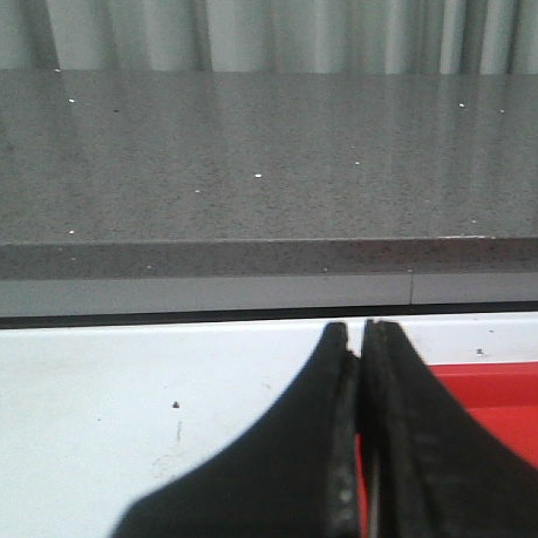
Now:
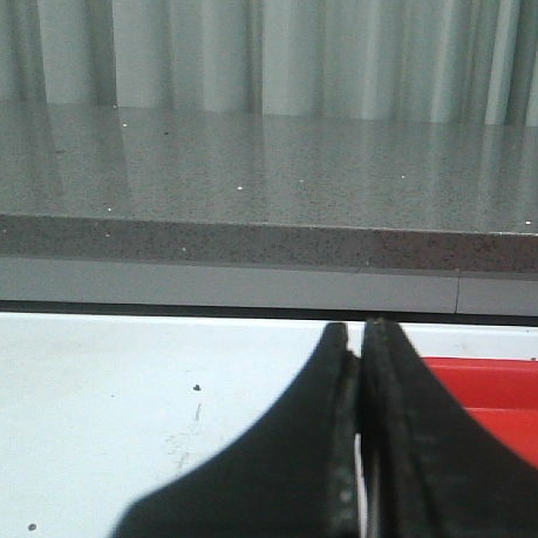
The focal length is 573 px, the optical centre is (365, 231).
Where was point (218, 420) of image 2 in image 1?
[197, 440]
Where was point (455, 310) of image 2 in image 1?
[409, 301]
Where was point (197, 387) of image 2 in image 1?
[176, 404]
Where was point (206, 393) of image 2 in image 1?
[185, 410]
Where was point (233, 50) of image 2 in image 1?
[177, 9]
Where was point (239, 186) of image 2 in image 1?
[197, 189]
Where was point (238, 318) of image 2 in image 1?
[207, 321]
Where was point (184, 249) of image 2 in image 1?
[149, 266]
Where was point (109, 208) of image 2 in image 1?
[71, 229]
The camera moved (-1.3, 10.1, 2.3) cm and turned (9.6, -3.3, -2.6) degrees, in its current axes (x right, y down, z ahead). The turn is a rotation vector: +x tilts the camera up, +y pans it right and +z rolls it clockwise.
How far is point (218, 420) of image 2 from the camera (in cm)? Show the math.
In image 1: (197, 440)
Lens distortion: small
With the camera's turn undone = (197, 440) rotated by (-9.6, 3.3, 2.6) degrees = (209, 545)
Parallax in y = 545 - 420 = 125 px
Pixels from centre = 545 - 231 = 314 px
Depth = (focal length * move down - pixels from centre * move ahead) / parallax = (573 * 10.1 - 314 * 2.3) / 125 = (5787.3 - 722.2) / 125 = 5065.1 / 125 = 40.5 cm
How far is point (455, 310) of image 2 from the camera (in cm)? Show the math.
In image 1: (409, 301)
Lens distortion: small
With the camera's turn undone = (409, 301) rotated by (-9.6, 3.3, 2.6) degrees = (439, 405)
Parallax in y = 405 - 310 = 95 px
Pixels from centre = 405 - 231 = 174 px
Depth = (focal length * move down - pixels from centre * move ahead) / parallax = (573 * 10.1 - 174 * 2.3) / 95 = (5787.3 - 400.2) / 95 = 5387.1 / 95 = 56.7 cm
